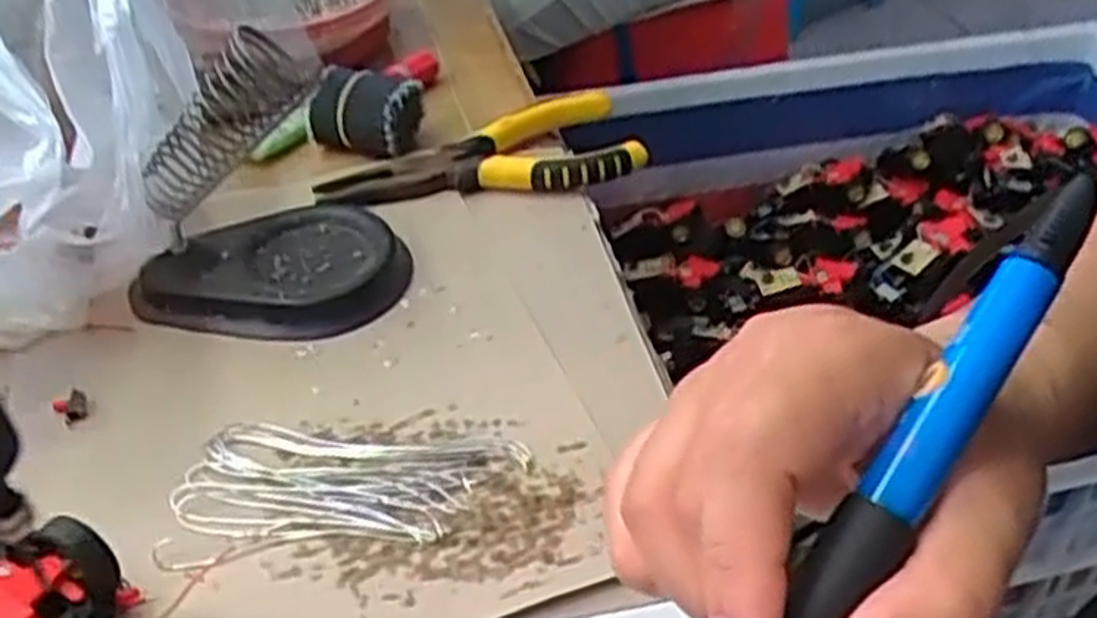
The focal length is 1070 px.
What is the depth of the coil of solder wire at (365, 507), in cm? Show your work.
Opposite edges: (168, 502), (532, 459)
Actual span across the line of sight ≈ 13.1 cm
Span in the image = sqrt((532 - 168)^2 + (502 - 459)^2) = 367 px
Depth = focal length * actual span / span in the image = 1070 * 13.1 / 367 = 38.2 cm
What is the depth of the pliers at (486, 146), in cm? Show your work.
Opposite edges: (311, 187), (611, 112)
Actual span across the line of sight ≈ 15.0 cm
Span in the image = sqrt((611 - 311)^2 + (187 - 112)^2) = 309 px
Depth = focal length * actual span / span in the image = 1070 * 15.0 / 309 = 51.9 cm
